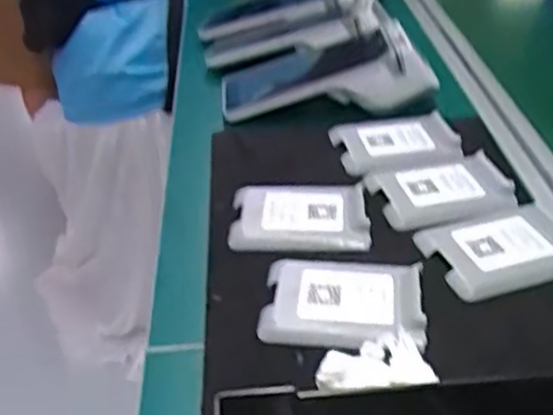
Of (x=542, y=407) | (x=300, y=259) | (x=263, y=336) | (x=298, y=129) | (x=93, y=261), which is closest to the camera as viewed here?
(x=542, y=407)

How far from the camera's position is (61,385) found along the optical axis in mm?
1608

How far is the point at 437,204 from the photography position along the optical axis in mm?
533

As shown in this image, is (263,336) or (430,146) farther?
(430,146)

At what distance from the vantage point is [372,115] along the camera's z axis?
67.3 centimetres

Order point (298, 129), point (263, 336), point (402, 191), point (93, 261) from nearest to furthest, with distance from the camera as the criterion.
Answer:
point (263, 336) → point (402, 191) → point (298, 129) → point (93, 261)

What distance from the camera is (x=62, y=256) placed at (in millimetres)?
1611

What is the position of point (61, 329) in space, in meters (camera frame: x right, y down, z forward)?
(-0.531, 0.301, 1.742)

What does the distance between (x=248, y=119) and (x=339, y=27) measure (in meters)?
0.157

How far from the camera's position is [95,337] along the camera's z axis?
62.02 inches

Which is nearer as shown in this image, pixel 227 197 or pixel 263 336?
pixel 263 336

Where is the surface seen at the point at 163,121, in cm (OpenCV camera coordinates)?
(-19.6, -15.0, 122.4)

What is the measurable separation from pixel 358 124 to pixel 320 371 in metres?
0.328

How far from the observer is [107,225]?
1.541 meters

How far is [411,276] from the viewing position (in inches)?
17.99

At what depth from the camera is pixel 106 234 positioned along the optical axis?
1569mm

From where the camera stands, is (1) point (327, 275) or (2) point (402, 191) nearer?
(1) point (327, 275)

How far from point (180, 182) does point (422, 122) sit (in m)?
0.247

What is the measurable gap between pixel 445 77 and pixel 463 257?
0.274 metres

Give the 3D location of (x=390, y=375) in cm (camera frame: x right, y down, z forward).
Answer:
(6.3, 9.3, 38.3)

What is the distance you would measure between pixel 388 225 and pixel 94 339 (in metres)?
1.201

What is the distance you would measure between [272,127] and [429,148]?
0.152 meters

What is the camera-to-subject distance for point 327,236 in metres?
0.506
